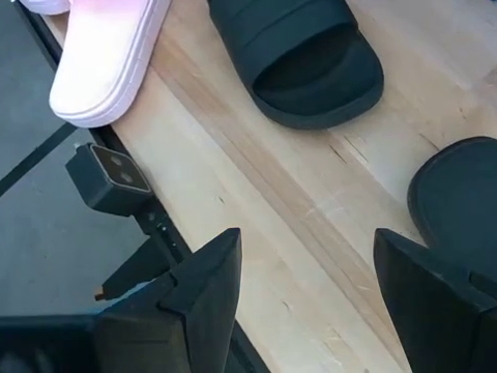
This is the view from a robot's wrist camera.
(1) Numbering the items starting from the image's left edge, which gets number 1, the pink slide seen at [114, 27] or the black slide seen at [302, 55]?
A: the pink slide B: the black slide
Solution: A: the pink slide
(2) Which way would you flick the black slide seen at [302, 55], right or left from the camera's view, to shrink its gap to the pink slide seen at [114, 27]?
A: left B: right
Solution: A: left
